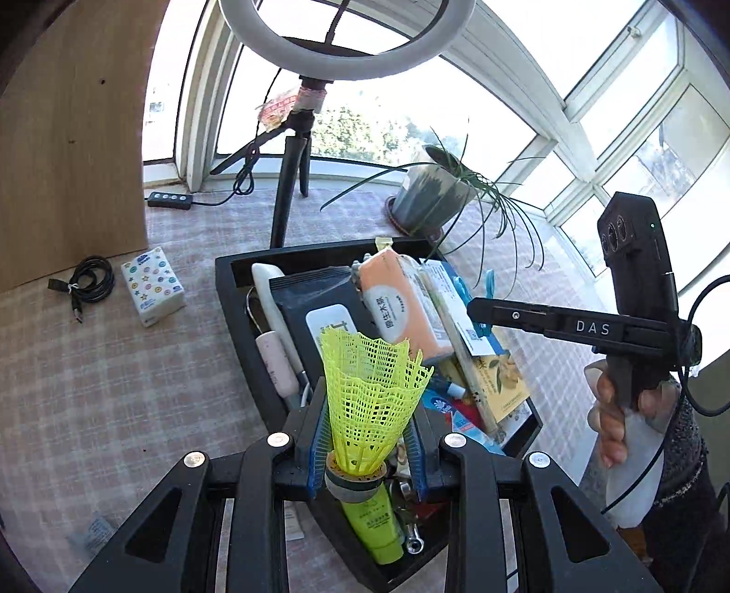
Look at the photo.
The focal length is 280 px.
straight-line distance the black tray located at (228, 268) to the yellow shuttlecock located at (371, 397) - 218 mm.
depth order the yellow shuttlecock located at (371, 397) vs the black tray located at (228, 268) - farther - The black tray.
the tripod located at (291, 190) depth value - 301 mm.
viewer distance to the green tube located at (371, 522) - 170 mm.
